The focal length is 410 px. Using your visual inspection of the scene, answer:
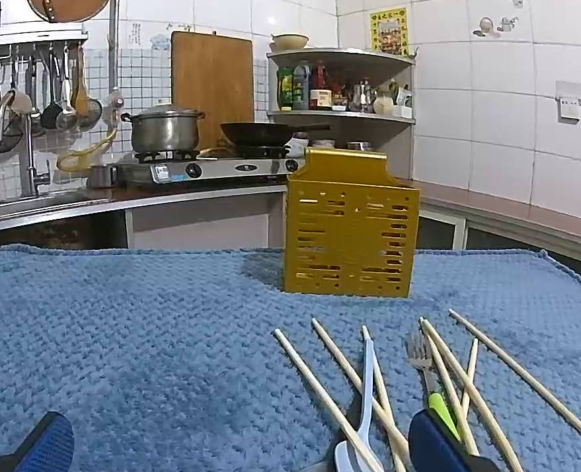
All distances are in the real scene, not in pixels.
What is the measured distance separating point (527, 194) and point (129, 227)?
1598 millimetres

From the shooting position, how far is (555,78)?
1391mm

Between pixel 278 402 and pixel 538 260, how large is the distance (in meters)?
0.639

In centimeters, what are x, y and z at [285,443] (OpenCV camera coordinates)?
(-0.1, 12.3, 22.2)

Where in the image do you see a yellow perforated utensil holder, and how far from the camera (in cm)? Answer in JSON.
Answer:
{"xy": [350, 229], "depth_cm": 45.0}

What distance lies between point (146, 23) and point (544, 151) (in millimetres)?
1776

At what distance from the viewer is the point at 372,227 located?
1.476ft

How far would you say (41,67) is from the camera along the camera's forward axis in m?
1.258

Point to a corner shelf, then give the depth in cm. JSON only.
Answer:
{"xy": [341, 84], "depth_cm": 203.3}

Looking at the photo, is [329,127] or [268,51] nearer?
[268,51]

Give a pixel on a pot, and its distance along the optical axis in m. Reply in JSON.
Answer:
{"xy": [165, 127], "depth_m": 1.316}

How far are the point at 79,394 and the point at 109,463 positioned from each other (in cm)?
7.8

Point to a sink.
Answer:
(21, 207)

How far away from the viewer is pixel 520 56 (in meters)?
1.495

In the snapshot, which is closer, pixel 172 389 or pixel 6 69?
pixel 172 389

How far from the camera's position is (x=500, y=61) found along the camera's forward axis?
1.580 meters

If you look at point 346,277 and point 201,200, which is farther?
point 201,200

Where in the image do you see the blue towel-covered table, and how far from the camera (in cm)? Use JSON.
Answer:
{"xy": [120, 342], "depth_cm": 32.5}

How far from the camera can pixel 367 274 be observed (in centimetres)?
46.1

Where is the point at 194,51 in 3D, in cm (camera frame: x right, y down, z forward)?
(-40.5, -85.6, 170.4)

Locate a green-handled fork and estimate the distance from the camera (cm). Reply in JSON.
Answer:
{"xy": [427, 371], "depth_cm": 30.8}

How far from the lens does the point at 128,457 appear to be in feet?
0.642

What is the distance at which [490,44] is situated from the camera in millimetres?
1590
